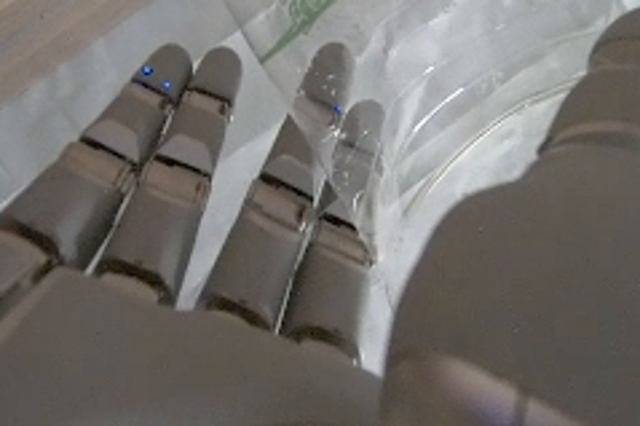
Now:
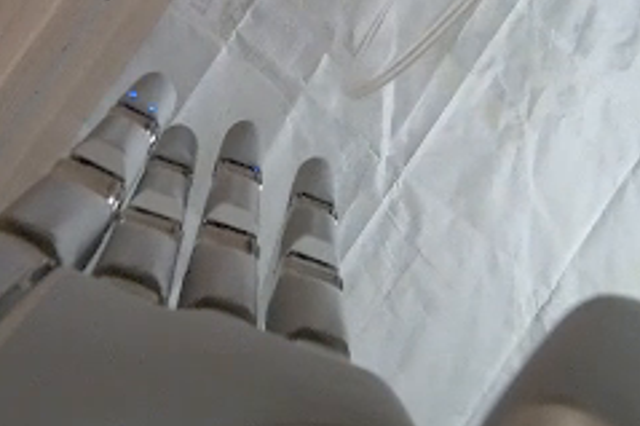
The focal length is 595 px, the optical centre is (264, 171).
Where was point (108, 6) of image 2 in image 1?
out of view
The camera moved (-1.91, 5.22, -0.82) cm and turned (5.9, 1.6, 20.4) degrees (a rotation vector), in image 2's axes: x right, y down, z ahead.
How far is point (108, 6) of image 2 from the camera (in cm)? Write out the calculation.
In image 1: out of view, so can't triangulate
Estimated depth ≈ 41.5 cm
